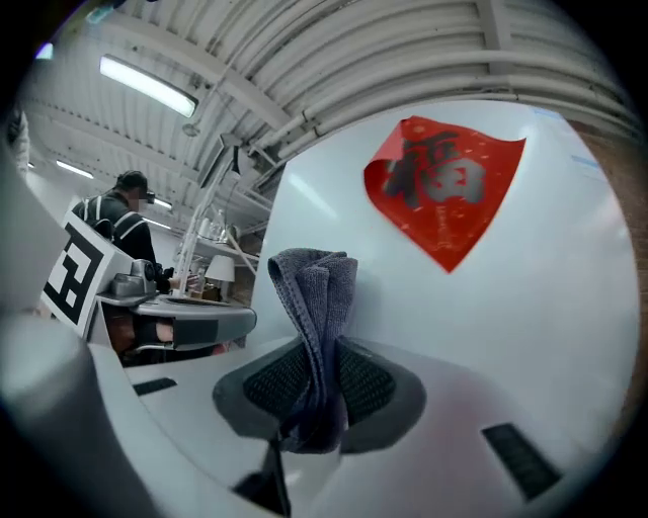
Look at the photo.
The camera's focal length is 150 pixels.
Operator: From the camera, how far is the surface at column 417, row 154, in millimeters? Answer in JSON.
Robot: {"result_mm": 121}
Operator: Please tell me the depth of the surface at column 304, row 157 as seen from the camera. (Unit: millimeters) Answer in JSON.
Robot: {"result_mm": 260}
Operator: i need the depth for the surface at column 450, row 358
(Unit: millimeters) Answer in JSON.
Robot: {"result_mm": 80}
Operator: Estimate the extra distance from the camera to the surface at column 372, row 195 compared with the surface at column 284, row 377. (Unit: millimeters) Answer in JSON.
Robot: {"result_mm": 55}
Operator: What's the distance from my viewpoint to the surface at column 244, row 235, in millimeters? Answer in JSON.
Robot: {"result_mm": 1808}
